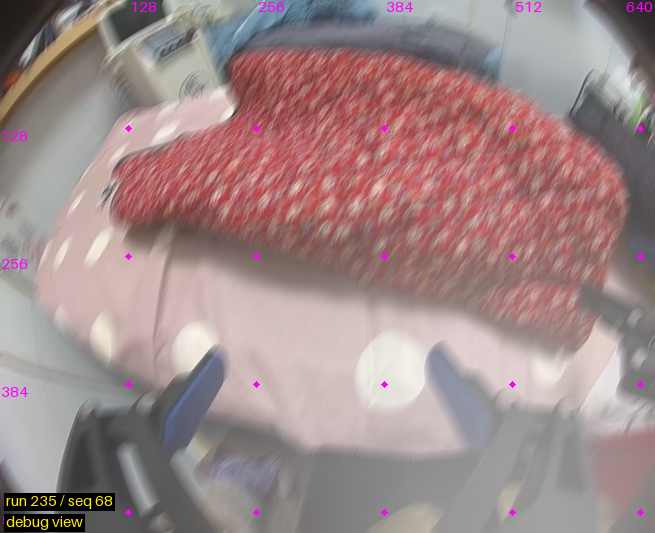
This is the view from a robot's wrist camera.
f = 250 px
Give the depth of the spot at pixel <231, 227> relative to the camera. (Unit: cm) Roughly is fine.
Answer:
24
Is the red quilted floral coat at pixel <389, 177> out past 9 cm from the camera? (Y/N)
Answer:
Y
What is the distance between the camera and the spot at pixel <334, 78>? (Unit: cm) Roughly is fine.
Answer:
25
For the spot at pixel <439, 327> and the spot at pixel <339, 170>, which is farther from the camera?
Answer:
spot at pixel <439, 327>
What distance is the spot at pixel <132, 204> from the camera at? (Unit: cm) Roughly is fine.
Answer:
26
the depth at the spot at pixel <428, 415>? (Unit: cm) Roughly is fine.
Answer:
21
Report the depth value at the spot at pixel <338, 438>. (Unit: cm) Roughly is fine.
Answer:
22
